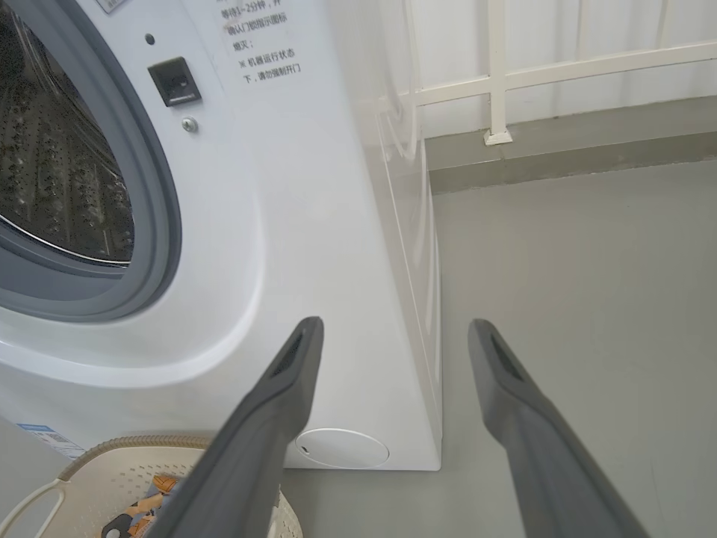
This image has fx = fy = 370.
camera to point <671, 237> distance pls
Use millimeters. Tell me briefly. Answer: 636mm from the camera.
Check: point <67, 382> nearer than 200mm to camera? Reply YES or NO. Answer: NO
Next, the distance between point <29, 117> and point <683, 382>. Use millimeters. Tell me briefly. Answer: Around 932mm, point to point.
